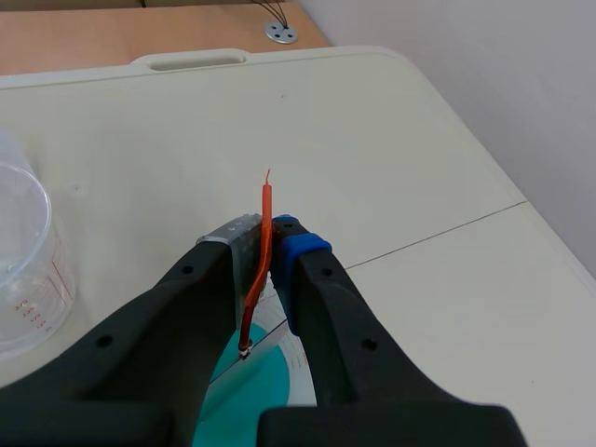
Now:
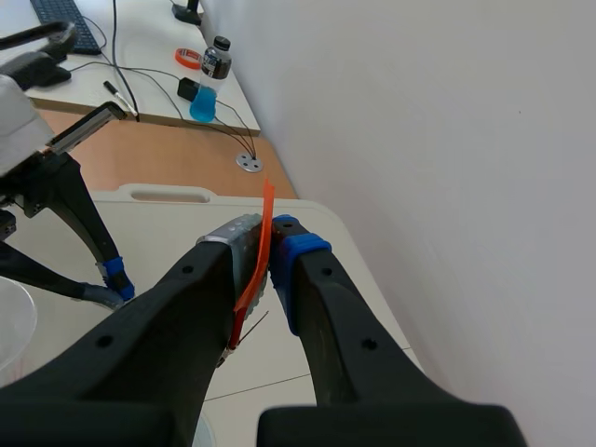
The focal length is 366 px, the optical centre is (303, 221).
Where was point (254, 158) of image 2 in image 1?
[286, 27]
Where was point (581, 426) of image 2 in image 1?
out of view
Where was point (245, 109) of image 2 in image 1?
out of view
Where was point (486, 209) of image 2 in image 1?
out of view
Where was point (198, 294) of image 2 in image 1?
on the gripper
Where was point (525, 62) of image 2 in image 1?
out of view
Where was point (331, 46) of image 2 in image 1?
out of view
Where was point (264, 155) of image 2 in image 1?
[296, 22]
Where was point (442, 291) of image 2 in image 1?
[553, 132]
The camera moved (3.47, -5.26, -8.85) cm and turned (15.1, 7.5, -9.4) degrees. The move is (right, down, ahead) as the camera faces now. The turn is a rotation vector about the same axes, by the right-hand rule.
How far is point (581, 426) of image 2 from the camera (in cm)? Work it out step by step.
Same point in image 1: out of view, so can't triangulate
Depth ≈ 45.4 cm
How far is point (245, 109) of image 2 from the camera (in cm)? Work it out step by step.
Same point in image 1: out of view, so can't triangulate
Depth ≈ 111.8 cm
